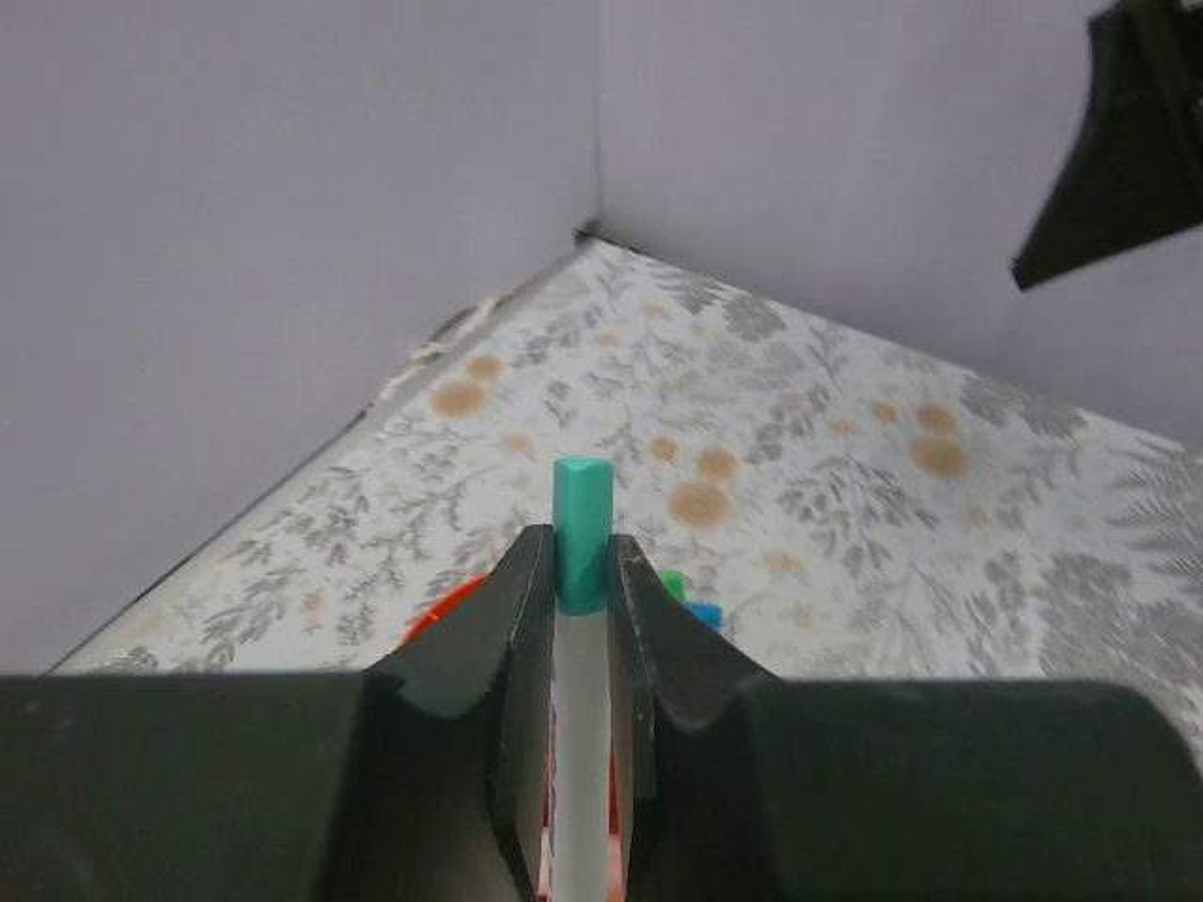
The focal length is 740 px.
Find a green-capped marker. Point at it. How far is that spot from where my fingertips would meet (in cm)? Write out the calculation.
Where the fingertips would meet: at (579, 547), depth: about 14.9 cm
Green-capped marker: at (583, 497), depth: about 14.9 cm
Ahead = object depth - fingertip depth = 14.9 - 14.9 = 0.0 cm
Right of the fingertips: about 0.1 cm
Down from the fingertips: about -1.0 cm
Total distance = sqrt(ahead^2 + right^2 + down^2) = sqrt(0.0^2 + 0.1^2 + (-1.0)^2) = 1.0 cm
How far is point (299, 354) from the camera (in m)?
0.519
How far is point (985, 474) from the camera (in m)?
0.514
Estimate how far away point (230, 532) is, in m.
0.498
